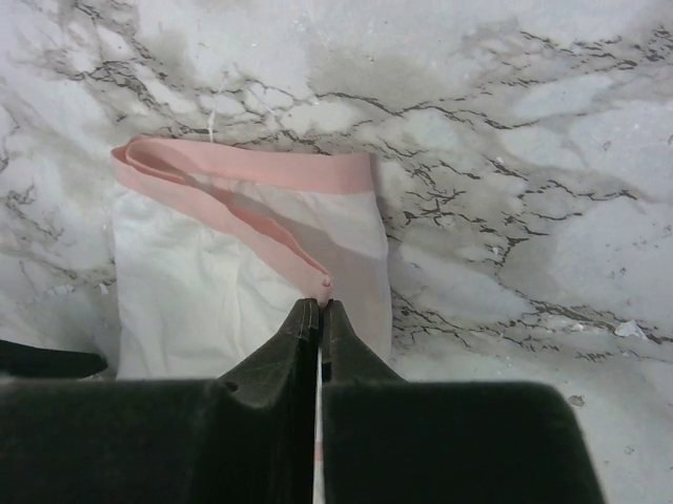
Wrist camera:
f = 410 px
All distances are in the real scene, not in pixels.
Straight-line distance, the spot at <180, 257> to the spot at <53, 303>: 0.135 m.
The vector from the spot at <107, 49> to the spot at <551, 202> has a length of 0.216 m.
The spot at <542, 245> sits 0.156 m from the camera.
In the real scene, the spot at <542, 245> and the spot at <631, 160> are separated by 0.040 m, point to point.
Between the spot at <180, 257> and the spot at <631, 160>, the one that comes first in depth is the spot at <631, 160>.
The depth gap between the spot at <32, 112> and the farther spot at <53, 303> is 0.051 m.
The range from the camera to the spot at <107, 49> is 0.202 m.
